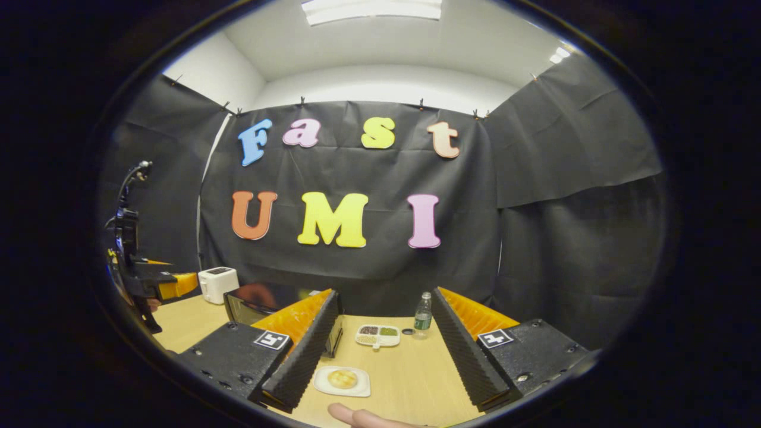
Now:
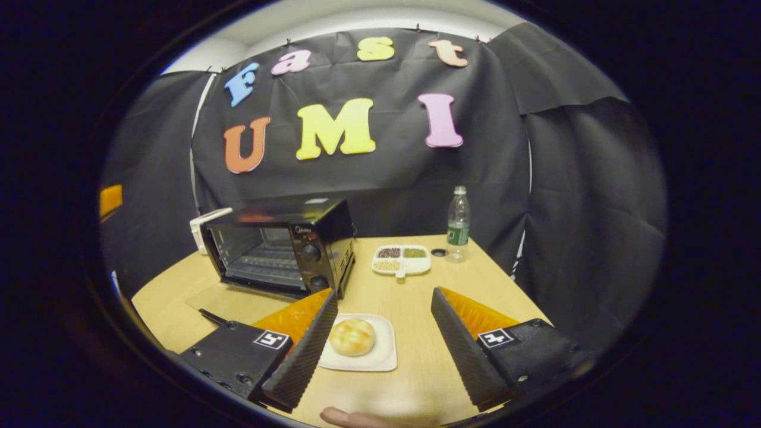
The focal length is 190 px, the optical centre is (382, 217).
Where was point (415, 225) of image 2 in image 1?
[392, 307]
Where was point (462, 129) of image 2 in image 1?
[441, 229]
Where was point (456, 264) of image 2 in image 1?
[419, 341]
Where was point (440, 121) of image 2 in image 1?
[423, 223]
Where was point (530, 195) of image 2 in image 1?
[497, 280]
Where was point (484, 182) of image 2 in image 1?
[455, 275]
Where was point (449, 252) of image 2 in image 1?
[415, 332]
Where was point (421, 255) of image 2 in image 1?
[393, 333]
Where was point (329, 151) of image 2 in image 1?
[326, 241]
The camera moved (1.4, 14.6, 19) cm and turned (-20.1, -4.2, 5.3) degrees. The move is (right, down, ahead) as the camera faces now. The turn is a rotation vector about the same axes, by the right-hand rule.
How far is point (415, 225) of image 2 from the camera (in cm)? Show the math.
Match in image 1: (392, 307)
Lens distortion: too large to triangulate
Depth by eye ≈ 81.1 cm
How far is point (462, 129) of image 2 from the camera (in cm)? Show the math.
Match in image 1: (441, 229)
Lens distortion: too large to triangulate
Depth by eye ≈ 69.1 cm
